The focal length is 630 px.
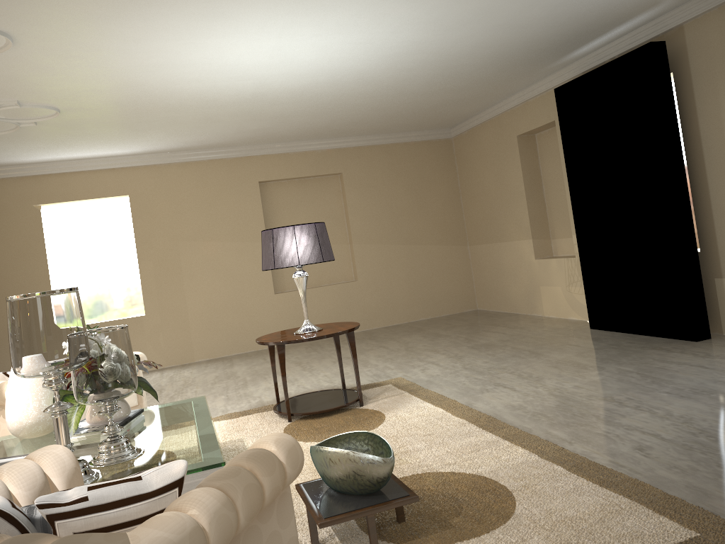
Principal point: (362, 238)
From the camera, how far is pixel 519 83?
6.14 m

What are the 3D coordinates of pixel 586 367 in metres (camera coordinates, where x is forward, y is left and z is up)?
(4.11, -1.47, -0.85)

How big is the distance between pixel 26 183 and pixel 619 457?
633cm

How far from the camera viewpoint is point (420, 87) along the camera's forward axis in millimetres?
5715

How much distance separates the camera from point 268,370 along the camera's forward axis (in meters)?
5.80

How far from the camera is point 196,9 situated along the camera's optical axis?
10.9 feet

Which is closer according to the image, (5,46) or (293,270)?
(5,46)

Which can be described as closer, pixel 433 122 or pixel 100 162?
pixel 100 162

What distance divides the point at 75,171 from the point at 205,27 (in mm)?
3872

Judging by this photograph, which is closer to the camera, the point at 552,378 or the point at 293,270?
the point at 552,378

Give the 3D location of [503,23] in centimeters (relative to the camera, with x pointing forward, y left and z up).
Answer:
(428, -96, 146)

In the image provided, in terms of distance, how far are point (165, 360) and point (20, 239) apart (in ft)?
6.48

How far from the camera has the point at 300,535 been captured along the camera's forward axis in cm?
221

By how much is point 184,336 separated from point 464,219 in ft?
12.2

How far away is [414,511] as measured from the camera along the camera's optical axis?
228 cm

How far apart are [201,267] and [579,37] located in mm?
4570

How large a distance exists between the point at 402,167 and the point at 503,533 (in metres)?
6.17

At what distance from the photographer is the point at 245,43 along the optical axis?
13.0 feet

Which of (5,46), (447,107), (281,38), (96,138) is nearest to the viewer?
(5,46)

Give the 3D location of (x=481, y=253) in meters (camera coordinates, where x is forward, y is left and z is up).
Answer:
(7.81, -1.48, -0.18)

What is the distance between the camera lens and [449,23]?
13.5 ft

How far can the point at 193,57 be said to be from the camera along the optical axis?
406cm

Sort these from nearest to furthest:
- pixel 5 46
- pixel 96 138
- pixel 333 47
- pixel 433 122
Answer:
1. pixel 5 46
2. pixel 333 47
3. pixel 96 138
4. pixel 433 122
